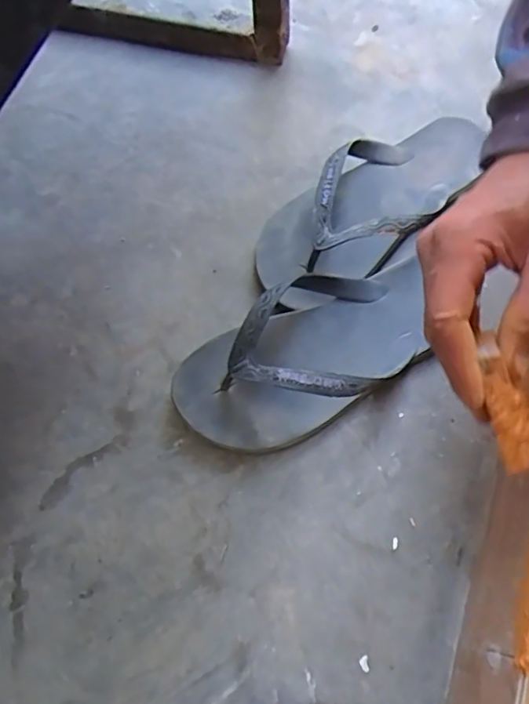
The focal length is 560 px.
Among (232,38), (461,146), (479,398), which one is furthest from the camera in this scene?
(232,38)

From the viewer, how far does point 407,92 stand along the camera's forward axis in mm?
567

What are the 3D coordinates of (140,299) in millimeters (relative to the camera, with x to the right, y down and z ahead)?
(-108, -46, 489)

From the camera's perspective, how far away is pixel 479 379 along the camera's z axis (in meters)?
0.277

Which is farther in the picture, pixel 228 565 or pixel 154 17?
pixel 154 17

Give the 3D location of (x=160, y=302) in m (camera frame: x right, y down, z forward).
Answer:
(-0.091, -0.044, 0.487)

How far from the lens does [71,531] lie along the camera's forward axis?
41.2 cm

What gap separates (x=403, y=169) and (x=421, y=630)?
38.2 centimetres

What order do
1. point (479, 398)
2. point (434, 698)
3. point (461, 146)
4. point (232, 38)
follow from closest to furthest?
point (479, 398) < point (434, 698) < point (461, 146) < point (232, 38)

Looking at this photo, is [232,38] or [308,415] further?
[232,38]

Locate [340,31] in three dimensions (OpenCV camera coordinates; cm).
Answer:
(8.3, -35.0, 60.9)

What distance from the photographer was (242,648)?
0.378m

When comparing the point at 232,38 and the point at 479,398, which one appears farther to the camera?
the point at 232,38

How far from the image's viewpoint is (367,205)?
49.9 cm

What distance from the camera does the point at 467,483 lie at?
410mm

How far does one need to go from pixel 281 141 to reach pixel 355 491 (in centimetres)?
34.3

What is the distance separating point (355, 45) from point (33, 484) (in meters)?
0.538

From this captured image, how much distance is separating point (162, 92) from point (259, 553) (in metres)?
0.470

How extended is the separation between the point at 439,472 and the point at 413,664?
130mm

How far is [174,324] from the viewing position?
475 millimetres

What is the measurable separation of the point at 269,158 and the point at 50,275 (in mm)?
234

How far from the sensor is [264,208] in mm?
518

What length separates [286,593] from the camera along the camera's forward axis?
38.8 cm
